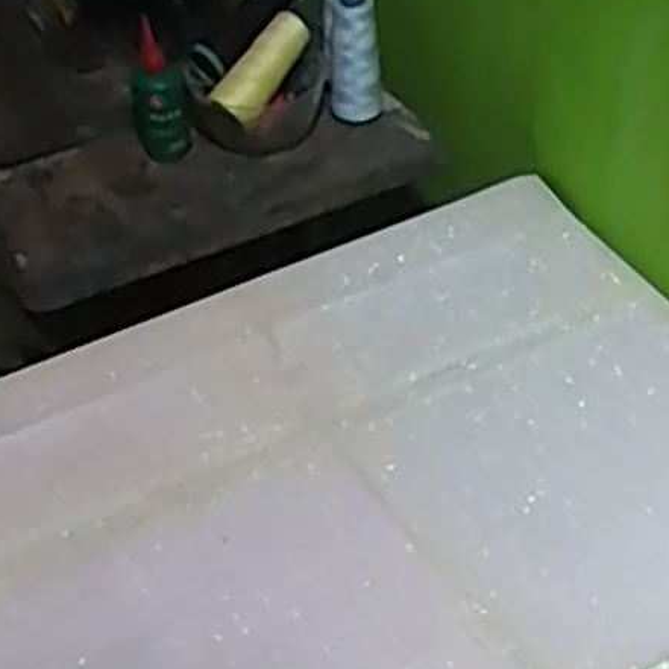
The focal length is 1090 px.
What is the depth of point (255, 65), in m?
0.920
